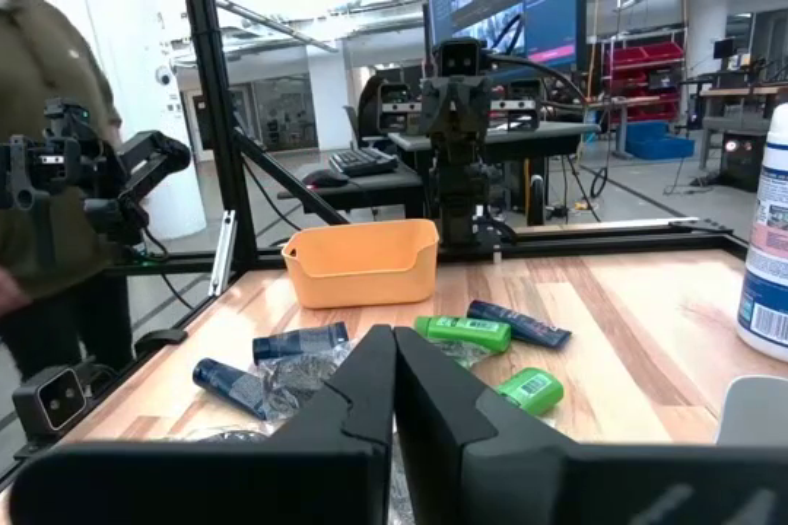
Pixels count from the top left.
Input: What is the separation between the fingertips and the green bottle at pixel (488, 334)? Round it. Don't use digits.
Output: Thirty-eight centimetres.
